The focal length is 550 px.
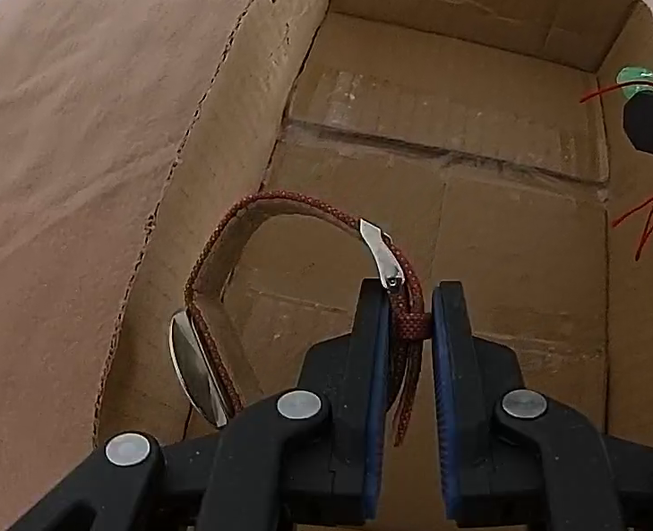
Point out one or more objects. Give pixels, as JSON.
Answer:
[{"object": "red woven-strap watch", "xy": [198, 368]}]

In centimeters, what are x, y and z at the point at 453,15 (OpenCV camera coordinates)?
(6.4, -12.7, 25.7)

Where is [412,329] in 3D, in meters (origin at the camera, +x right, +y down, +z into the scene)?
(0.018, 0.014, 0.117)

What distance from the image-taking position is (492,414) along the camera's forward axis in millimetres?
82

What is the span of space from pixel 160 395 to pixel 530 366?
0.134m

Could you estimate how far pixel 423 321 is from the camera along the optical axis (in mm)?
117

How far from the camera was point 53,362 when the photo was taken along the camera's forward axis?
201mm

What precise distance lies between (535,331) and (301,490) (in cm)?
16.0

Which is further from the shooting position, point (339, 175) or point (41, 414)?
point (339, 175)

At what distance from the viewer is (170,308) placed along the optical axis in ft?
0.556

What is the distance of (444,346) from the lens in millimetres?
98

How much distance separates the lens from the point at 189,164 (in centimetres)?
17.3

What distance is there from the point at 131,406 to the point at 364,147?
148mm

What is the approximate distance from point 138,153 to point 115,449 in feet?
0.611

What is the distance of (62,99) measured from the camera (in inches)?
9.80

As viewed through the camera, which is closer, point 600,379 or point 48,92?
point 600,379

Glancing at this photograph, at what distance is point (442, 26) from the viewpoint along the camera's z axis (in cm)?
26.3

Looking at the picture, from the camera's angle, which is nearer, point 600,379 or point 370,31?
point 600,379
